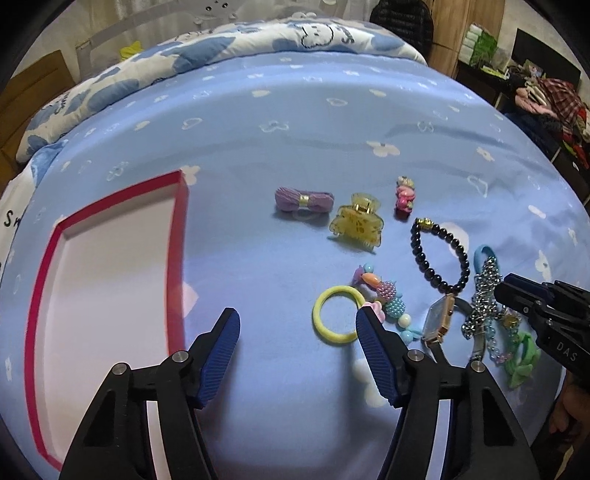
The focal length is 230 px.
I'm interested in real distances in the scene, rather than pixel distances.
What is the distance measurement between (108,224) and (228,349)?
0.200 meters

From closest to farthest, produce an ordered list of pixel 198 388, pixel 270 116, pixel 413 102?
pixel 198 388 → pixel 270 116 → pixel 413 102

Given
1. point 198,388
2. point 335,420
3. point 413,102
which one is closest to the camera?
point 198,388

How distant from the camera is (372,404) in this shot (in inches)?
3.90

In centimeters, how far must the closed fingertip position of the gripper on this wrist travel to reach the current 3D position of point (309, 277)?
2.5

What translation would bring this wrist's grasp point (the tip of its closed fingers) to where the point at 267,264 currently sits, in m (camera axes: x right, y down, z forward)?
(-0.020, -0.027, 0.021)

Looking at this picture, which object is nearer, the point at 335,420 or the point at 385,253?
the point at 335,420

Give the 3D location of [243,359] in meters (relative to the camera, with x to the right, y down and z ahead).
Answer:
(-0.031, 0.060, 0.115)

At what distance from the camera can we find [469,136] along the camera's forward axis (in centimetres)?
28.5

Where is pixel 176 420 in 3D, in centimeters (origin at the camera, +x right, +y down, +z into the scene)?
(-3.5, 4.8, 4.4)

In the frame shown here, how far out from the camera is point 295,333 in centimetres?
12.5

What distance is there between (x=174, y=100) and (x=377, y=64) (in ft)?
2.156

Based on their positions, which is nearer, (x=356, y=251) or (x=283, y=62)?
(x=356, y=251)

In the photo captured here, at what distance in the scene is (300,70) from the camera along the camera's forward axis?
16.76 inches

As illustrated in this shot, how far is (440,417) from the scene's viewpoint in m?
0.089

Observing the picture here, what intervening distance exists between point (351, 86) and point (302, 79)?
10.3cm

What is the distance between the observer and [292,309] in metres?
0.133

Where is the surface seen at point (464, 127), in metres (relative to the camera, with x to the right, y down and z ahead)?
(0.326, -0.246, 0.307)

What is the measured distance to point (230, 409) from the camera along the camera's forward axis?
9.9cm

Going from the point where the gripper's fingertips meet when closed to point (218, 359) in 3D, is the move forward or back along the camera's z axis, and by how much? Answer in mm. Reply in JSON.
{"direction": "back", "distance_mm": 48}

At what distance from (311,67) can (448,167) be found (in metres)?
0.465

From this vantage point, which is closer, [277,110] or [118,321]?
[118,321]

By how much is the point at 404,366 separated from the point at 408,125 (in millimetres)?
333

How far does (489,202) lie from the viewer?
0.192 metres

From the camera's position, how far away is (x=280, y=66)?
0.460 m

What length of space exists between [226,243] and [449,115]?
1.611ft

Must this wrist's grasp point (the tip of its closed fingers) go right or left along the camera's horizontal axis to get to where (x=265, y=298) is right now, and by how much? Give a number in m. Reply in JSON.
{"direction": "left", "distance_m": 0.020}
